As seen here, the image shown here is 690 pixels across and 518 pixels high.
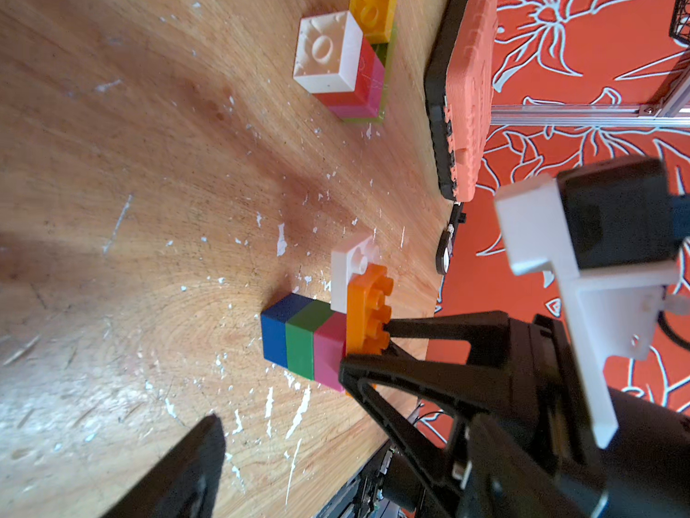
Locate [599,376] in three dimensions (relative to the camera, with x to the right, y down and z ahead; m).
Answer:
(0.088, 0.038, 0.108)

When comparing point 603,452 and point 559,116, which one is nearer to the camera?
point 603,452

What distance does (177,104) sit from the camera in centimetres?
12.3

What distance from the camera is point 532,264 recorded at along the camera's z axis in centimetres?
11.5

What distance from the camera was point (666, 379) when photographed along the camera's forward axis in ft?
2.058

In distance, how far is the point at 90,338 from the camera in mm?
111

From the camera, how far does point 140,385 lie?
0.131 m

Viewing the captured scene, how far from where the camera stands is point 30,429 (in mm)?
101

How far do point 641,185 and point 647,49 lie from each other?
0.744 metres

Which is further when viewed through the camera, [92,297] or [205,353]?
[205,353]

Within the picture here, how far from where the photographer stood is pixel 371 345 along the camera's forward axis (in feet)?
0.560

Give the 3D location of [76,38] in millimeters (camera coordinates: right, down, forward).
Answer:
(-81, -62, 93)

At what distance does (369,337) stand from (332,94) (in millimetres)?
138

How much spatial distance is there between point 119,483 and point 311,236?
155 mm

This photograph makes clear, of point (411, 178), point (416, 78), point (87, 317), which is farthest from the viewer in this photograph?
point (411, 178)

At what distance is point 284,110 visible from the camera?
0.583 ft

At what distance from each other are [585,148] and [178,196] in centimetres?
92.7

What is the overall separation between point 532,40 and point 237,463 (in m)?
0.804

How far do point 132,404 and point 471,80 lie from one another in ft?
1.384

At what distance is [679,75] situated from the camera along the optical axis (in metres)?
0.595

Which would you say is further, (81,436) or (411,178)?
(411,178)

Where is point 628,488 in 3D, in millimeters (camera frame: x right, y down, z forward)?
(102, 77, 113)

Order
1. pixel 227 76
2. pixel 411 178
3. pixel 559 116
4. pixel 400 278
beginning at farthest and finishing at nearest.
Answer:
pixel 559 116 > pixel 400 278 > pixel 411 178 > pixel 227 76
